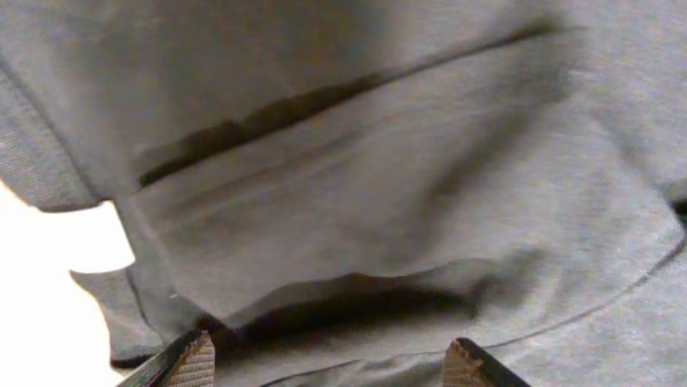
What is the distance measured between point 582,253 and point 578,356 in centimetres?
6.2

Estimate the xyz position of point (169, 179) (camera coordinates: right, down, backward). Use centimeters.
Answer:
(-6.3, -0.5, -15.6)

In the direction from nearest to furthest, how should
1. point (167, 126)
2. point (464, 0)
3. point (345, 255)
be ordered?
point (464, 0) < point (167, 126) < point (345, 255)

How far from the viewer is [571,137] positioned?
139 millimetres

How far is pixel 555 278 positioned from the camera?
0.172 meters

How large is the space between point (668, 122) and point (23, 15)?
196 mm

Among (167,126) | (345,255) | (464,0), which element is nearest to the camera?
(464,0)

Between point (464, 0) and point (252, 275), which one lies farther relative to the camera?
point (252, 275)

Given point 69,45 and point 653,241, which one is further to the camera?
point 653,241

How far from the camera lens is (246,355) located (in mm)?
195

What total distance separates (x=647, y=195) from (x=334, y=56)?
114mm

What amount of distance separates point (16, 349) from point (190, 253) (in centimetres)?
13.2

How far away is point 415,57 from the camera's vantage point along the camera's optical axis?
0.128 m

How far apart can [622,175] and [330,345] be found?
12.8 cm

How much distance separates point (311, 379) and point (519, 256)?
0.108m

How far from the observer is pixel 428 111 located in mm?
137

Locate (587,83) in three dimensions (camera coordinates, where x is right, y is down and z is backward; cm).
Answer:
(7.1, -3.2, -12.9)

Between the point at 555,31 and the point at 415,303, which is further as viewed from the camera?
the point at 415,303

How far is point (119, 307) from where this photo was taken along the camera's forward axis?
0.199 meters

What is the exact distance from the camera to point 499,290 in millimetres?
175

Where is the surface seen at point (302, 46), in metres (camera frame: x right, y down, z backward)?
(-0.012, -0.043, -0.128)

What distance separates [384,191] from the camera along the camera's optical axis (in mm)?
155

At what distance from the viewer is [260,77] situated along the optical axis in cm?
13.4
